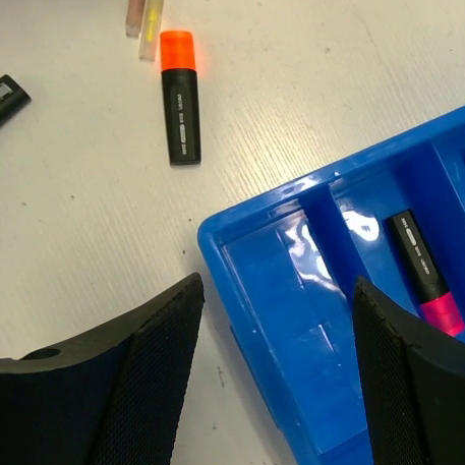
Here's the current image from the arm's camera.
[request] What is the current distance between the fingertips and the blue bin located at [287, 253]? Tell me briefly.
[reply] roughly 16.7 cm
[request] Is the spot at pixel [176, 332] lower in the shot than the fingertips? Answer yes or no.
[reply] Yes.
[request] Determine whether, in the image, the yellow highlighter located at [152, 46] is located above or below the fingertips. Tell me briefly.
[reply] The yellow highlighter located at [152, 46] appears above the fingertips in the image.
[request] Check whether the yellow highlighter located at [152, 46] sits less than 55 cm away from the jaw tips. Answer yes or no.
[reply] Yes.
